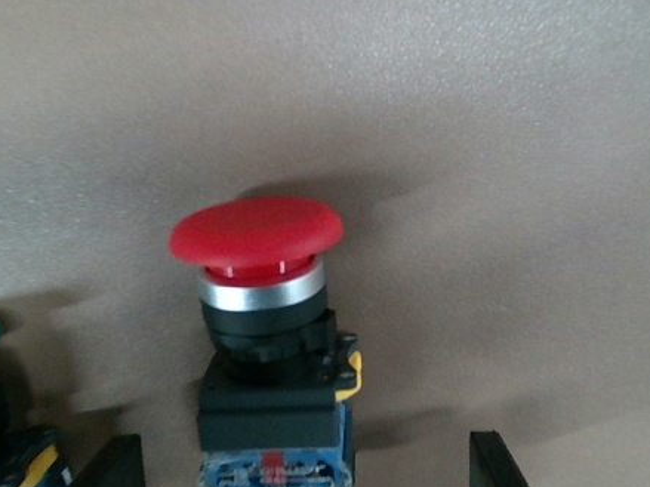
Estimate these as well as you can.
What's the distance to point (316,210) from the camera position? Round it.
The range from the camera to point (316,210) is 13 cm.

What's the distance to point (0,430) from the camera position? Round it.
The range from the camera to point (0,430) is 15 cm.

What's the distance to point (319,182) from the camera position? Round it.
The range from the camera to point (319,182) is 15 cm.

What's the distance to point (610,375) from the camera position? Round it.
The range from the camera to point (610,375) is 16 cm.

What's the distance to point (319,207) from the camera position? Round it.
The range from the camera to point (319,207) is 14 cm.

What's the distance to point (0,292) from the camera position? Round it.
The range from the camera to point (0,292) is 16 cm.

